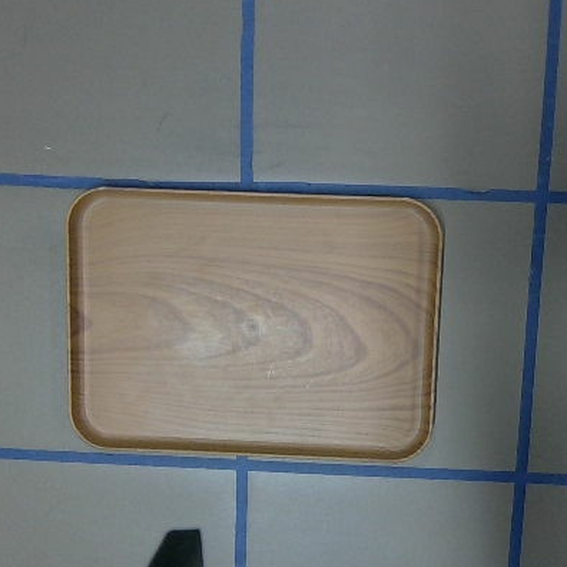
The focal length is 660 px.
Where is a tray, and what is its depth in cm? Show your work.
Pixel: (257, 324)
Edge pixels: (70, 317), (435, 330)
Size in pixels = sqrt((435 - 70)^2 + (330 - 317)^2) = 365 px
Actual size: about 30.9 cm
Distance from the camera = focal length * actual size / size in pixels = 660 * 30.9 / 365 = 55.9 cm
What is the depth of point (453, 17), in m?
0.525
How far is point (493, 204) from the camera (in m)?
0.543
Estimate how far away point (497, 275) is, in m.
0.550
